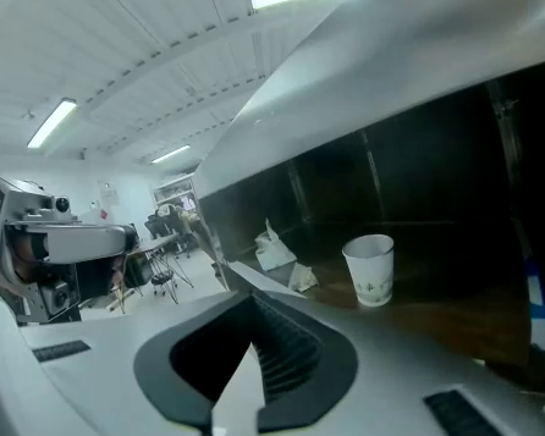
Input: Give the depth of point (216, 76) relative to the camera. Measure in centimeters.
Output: Around 217.2 centimeters.
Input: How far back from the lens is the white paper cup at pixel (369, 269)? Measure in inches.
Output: Close to 8.9 inches.
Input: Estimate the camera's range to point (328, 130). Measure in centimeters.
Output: 12.3 centimeters or so.
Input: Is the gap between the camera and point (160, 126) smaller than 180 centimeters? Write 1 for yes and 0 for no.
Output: 0
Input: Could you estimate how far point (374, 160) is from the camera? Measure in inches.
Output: Roughly 18.8 inches.
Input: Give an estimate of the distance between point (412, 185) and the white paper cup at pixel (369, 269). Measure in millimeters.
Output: ~329 millimeters
